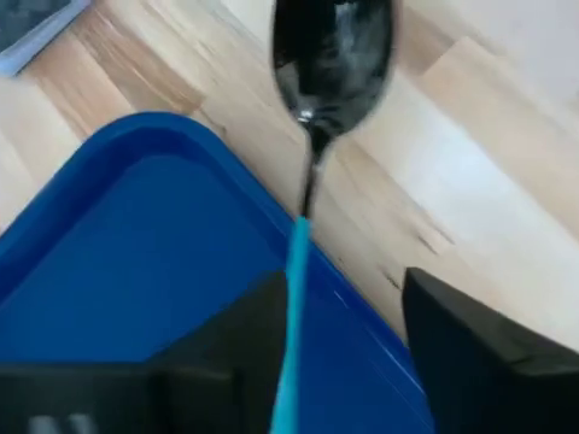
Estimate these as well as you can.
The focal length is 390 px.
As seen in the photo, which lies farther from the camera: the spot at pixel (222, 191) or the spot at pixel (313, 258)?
the spot at pixel (222, 191)
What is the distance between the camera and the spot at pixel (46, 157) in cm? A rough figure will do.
It's about 29 cm away.
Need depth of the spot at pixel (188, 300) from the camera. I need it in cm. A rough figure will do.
Maybe 24 cm.
